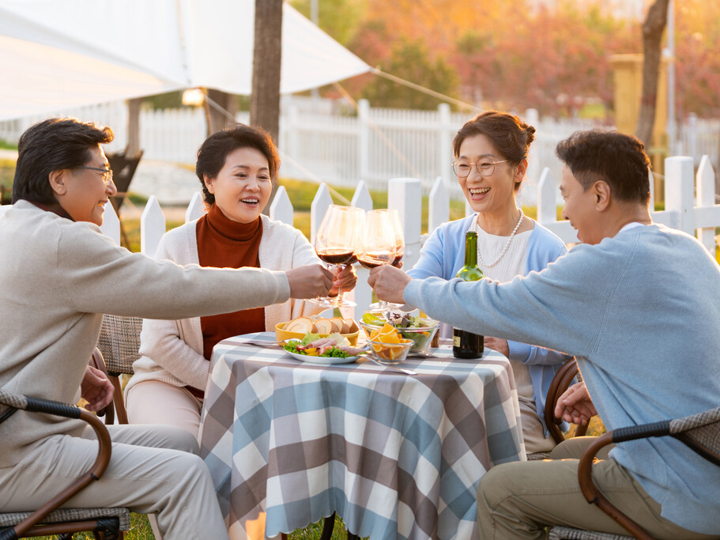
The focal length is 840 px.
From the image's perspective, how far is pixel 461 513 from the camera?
9.14ft

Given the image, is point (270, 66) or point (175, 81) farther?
point (175, 81)

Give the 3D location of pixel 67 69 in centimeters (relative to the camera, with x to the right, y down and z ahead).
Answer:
(-311, -213, 885)

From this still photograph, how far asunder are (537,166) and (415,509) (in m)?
13.3

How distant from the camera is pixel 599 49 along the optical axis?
27712 millimetres

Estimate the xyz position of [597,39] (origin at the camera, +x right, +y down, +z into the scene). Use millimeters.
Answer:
(8052, -7786, 28465)

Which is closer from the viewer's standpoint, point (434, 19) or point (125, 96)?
point (125, 96)

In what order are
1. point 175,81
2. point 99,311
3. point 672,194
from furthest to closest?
point 175,81 > point 672,194 > point 99,311

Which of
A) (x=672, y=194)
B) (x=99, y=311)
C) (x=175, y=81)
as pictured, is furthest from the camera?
(x=175, y=81)

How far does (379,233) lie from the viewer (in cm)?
286

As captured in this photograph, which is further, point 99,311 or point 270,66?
point 270,66

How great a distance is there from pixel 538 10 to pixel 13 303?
31209 millimetres

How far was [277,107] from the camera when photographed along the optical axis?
7.56 metres

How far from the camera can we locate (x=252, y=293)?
2885mm

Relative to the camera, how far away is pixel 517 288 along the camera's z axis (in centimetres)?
261

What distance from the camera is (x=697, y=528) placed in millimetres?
2444

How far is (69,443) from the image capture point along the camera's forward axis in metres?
2.69

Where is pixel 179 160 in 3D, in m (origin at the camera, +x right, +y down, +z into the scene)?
(-4.01, -2.42, 18.49)

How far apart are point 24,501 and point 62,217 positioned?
0.91 metres

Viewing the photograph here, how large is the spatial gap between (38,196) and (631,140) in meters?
1.93

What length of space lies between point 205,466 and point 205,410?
0.77 feet

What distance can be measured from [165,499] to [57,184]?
1.09 meters

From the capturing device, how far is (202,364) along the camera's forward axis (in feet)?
11.8
